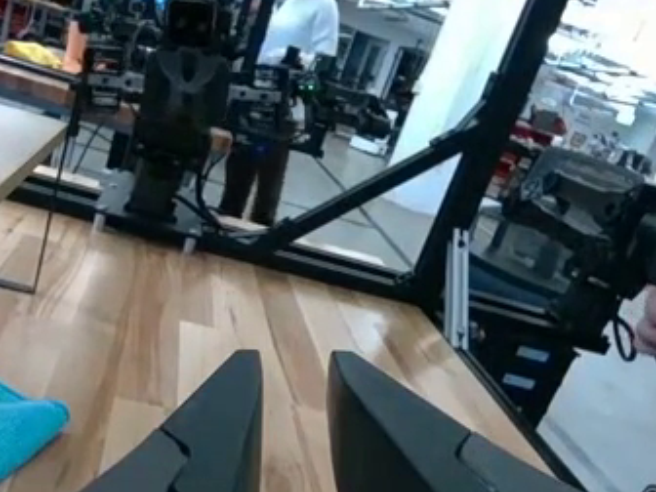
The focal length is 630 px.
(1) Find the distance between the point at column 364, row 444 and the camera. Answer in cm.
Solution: 8.4 centimetres
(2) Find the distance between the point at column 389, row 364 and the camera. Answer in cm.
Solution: 62.4 centimetres
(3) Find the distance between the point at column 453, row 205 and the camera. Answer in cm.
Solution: 82.6 centimetres
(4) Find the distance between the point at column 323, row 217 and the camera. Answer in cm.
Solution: 77.6 centimetres
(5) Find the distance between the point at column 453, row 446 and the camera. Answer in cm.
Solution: 7.3 centimetres
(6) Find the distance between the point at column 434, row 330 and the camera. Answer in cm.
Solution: 76.9 centimetres
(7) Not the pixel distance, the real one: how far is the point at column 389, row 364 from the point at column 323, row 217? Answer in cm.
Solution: 22.3 centimetres
